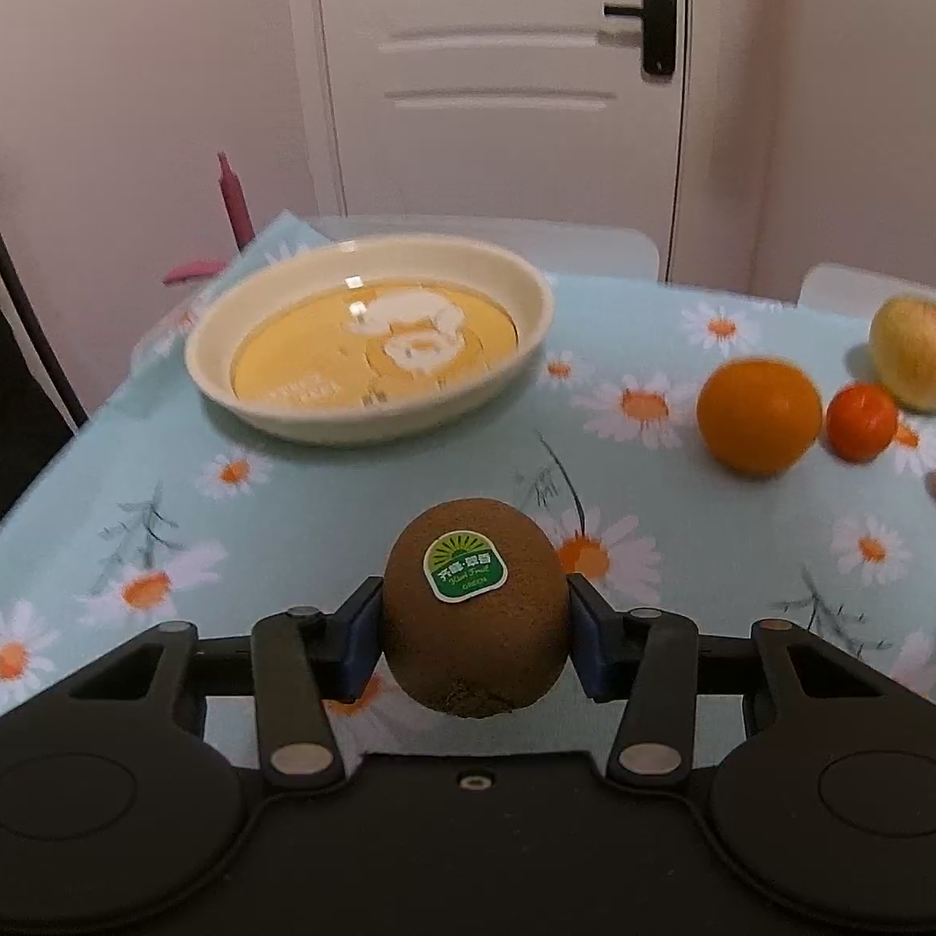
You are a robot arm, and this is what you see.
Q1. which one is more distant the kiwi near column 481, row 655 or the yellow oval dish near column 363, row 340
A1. yellow oval dish

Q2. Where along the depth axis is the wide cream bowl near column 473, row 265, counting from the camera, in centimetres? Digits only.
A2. 37

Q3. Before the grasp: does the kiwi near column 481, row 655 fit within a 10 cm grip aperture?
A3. yep

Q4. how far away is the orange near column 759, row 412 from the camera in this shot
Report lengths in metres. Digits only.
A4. 0.23

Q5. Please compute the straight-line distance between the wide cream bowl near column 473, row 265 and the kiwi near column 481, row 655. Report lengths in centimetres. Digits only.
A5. 29

